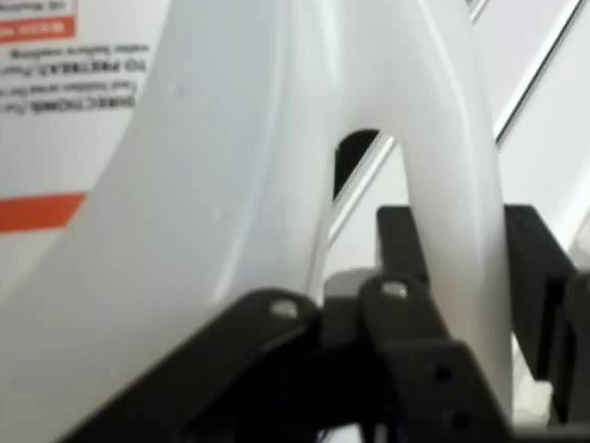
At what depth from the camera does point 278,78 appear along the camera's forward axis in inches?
6.76

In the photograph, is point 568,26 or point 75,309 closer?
point 75,309

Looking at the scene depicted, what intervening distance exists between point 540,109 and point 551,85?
1.1 cm

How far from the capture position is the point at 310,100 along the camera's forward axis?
0.175 m

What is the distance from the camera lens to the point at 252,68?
17.1 cm

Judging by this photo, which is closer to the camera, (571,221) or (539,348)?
(539,348)

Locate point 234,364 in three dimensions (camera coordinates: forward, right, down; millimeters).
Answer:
(107, -8, 20)

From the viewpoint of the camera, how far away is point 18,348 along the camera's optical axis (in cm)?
15.5

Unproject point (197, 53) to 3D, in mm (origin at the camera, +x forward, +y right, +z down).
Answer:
(169, -22, -38)

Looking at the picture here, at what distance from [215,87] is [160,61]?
13mm

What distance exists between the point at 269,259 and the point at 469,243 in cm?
4.3

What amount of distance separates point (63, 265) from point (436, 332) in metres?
0.081

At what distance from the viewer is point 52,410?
15.2 centimetres

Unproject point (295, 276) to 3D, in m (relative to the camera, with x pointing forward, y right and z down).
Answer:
(0.171, 0.000, 0.012)

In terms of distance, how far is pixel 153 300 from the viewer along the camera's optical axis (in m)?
0.159

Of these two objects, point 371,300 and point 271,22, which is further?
point 271,22

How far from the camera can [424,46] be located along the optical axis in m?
0.173

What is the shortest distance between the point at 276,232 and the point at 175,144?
0.029 m

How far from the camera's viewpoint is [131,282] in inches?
6.27

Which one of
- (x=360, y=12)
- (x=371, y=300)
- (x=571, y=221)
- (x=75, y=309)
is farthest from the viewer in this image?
(x=571, y=221)

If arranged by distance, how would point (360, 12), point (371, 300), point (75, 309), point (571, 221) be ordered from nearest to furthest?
point (371, 300) < point (75, 309) < point (360, 12) < point (571, 221)

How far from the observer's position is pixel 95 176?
162 mm
